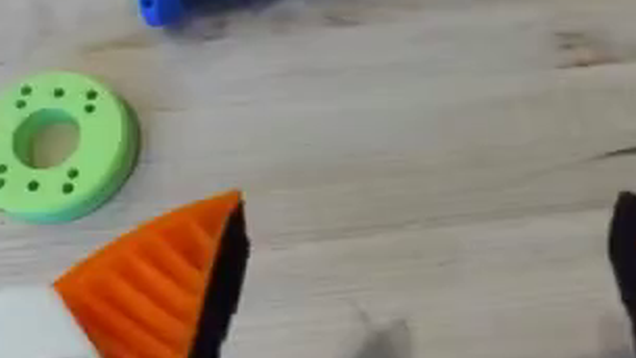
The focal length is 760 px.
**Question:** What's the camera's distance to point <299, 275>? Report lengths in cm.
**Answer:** That's 42.3 cm.

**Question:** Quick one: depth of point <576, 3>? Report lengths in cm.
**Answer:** Estimated at 46.6 cm.

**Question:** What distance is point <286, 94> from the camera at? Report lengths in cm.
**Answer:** Close to 46.5 cm.

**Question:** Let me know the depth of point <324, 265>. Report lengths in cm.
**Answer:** I'd say 42.4 cm.

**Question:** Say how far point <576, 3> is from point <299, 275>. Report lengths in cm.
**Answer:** 24.3 cm or so.

